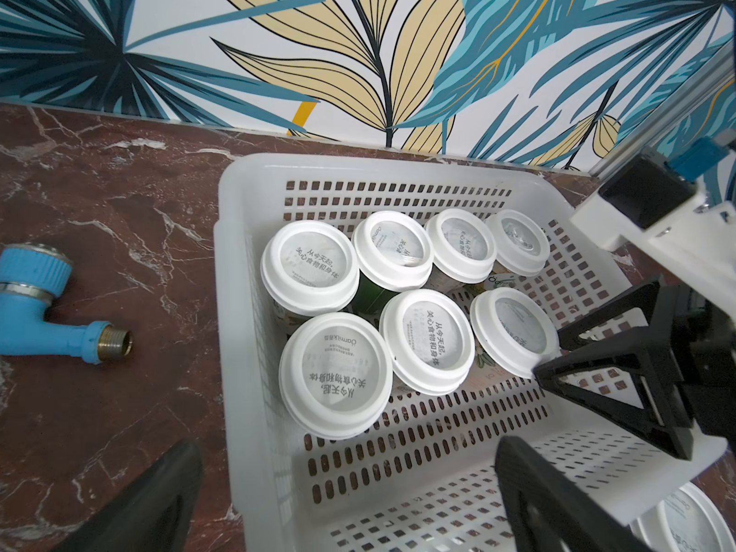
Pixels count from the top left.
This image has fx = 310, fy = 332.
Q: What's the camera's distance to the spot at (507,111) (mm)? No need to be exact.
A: roughly 533mm
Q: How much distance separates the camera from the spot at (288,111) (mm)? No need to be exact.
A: roughly 415mm
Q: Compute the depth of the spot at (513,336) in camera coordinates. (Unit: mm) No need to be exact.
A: roughly 260mm
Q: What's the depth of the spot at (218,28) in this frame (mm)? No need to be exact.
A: roughly 322mm
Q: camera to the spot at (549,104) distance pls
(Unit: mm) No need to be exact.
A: roughly 546mm
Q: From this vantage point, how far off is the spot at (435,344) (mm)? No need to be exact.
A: roughly 233mm
